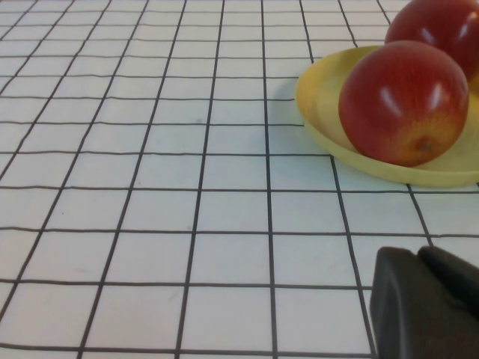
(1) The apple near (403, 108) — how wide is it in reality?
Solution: The width across the apple near (403, 108) works out to 0.08 meters.
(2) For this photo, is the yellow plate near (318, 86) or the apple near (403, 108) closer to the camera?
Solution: In the depth comparison of the yellow plate near (318, 86) and the apple near (403, 108), the closer one is the apple.
